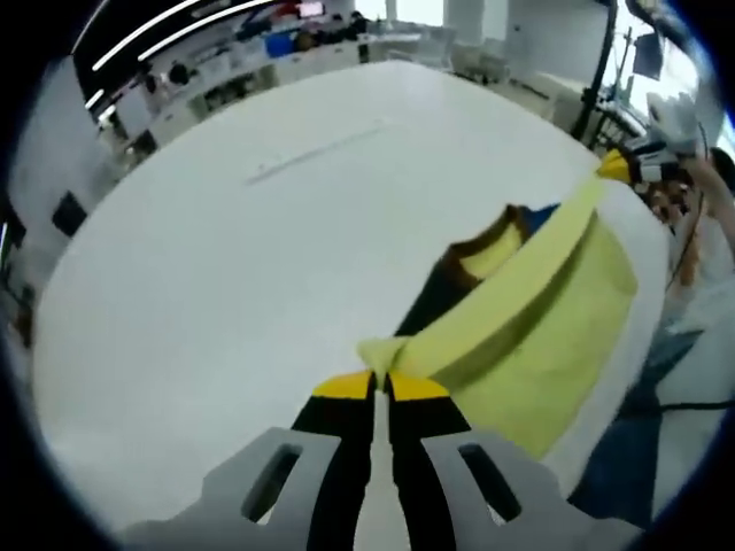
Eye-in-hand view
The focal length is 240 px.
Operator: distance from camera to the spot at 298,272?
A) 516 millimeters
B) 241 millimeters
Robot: B
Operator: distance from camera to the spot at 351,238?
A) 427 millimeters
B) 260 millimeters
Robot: B
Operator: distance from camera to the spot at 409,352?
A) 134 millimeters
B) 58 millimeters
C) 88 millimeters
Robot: A
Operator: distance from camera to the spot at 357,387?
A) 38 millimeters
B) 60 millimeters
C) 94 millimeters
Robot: C
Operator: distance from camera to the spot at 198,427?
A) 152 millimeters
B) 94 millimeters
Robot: A
